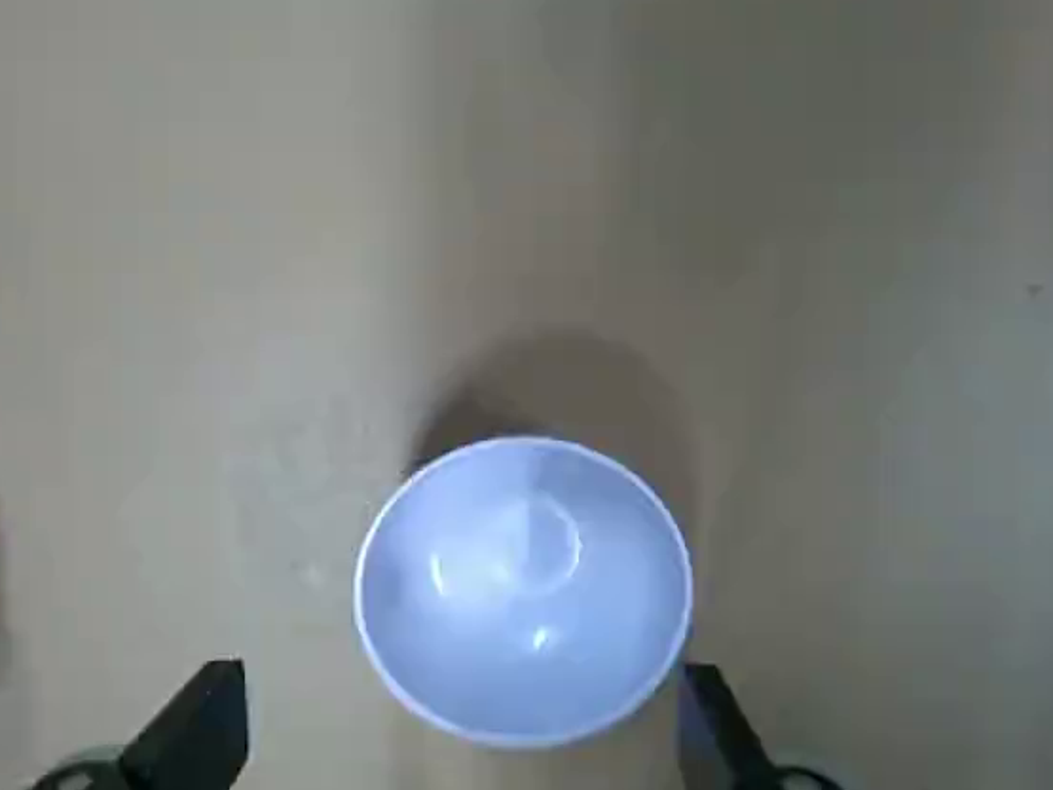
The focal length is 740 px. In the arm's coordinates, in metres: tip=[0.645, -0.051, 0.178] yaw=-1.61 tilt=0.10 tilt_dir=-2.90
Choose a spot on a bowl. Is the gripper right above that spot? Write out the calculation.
Bowl: pixel (526, 568)
Spot straight below the gripper: (481, 470)
Gap right in the picture: about 0.020 m
Gap up in the picture: about -0.052 m
Picture right, in the arm's axes = (cos(yaw), sin(yaw)) = (cos(-1.61), sin(-1.61)) = (-0.039, -0.999)
Picture up, in the arm's axes = (-sin(yaw), cos(yaw)) = (0.999, -0.039)
Move = gap right * picture right + gap up * picture up = 0.020 * (-0.039, -0.999) + (-0.052) * (0.999, -0.039) = (-0.053, -0.018) m
New position = tip + move = (0.645, -0.051) + (-0.053, -0.018) = (0.592, -0.069) m
Length of the move = sqrt((-0.053)^2 + (-0.018)^2) = 0.056 m
Lined up (within 0.02 m)? 0.056 >= 0.02, so no
